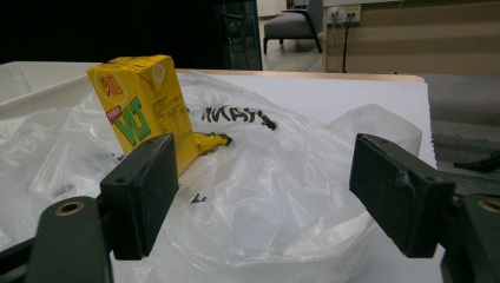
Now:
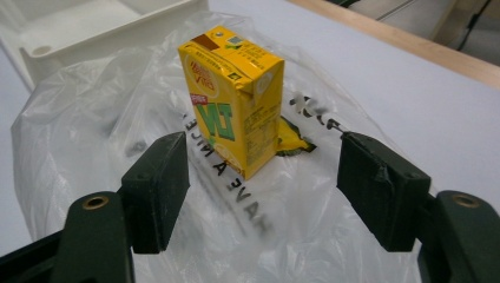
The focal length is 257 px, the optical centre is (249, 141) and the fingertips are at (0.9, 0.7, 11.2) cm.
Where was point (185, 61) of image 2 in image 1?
[95, 80]
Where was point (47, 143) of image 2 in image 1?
out of view
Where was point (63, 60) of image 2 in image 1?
out of view
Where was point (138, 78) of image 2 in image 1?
[58, 131]
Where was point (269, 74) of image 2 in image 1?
[161, 67]
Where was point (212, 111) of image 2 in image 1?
[127, 117]
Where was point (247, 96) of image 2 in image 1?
[147, 82]
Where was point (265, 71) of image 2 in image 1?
[157, 62]
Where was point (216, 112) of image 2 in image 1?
[130, 115]
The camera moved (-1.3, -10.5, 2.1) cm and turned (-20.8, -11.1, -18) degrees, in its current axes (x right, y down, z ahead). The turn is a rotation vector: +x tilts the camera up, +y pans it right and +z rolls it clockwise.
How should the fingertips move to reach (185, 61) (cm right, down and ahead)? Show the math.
Same point in image 1: (95, 80)
Lens distortion: small
Without the rotation = (95, 80) rotated by (20.8, 11.1, 18) degrees = (177, -66)
Parallax in y = -66 - 61 = -127 px
Pixels from centre = -66 - 141 = -207 px
Depth = (focal length * move down - pixels from centre * move ahead) / parallax = (257 * (-10.5) - (-207) * 2.1) / (-127) = (-2698.5 - (-434.7)) / (-127) = -2263.8 / (-127) = 17.8 cm
Right of the camera = (x - centre x) * depth / focal length = (185 - 249) * 17.8 / 257 = -4.4 cm
Down from the camera = (y - centre y) * depth / focal length = (61 - 141) * 17.8 / 257 = -5.5 cm
Offset = (right, down, depth) - fingertips = (-4.4, -5.5, 17.8) - (0.9, 0.7, 11.2) = (-5.3, -6.2, 6.6) cm
Would closing now pinch that exact spot? no
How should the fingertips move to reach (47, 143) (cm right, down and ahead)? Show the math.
Same point in image 1: out of view, so can't triangulate
Depth: about 17.3 cm
Right of the camera = (x - centre x) * depth / focal length = (47 - 249) * 17.3 / 257 = -13.6 cm
Down from the camera = (y - centre y) * depth / focal length = (143 - 141) * 17.3 / 257 = 0.1 cm
Offset = (right, down, depth) - fingertips = (-13.6, 0.1, 17.3) - (0.9, 0.7, 11.2) = (-14.5, -0.6, 6.1) cm
Would closing now pinch that exact spot? no
